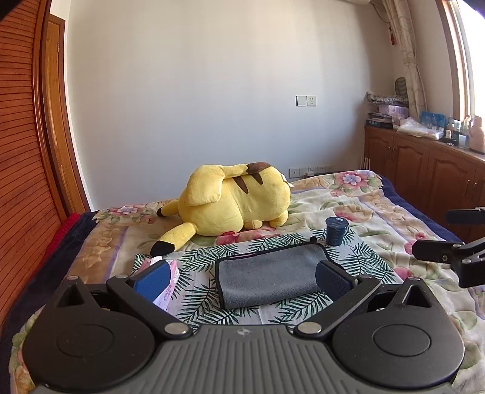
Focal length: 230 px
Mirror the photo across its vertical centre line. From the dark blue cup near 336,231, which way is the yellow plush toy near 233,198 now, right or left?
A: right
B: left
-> A
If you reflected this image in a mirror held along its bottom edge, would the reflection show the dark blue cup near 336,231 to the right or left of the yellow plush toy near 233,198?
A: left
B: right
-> B
